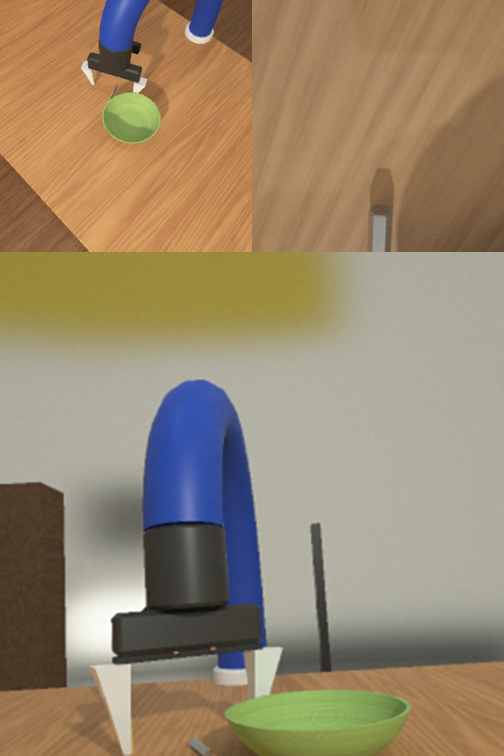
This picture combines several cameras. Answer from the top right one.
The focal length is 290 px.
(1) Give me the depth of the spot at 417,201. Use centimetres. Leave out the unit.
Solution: 10.8
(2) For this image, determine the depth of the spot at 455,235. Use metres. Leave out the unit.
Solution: 0.111
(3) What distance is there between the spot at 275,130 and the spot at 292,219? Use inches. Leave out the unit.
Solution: 1.4
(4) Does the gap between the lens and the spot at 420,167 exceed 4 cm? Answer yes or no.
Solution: yes
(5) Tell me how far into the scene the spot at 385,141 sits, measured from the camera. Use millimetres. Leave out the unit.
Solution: 101
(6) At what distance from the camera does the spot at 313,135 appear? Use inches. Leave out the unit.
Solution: 4.0
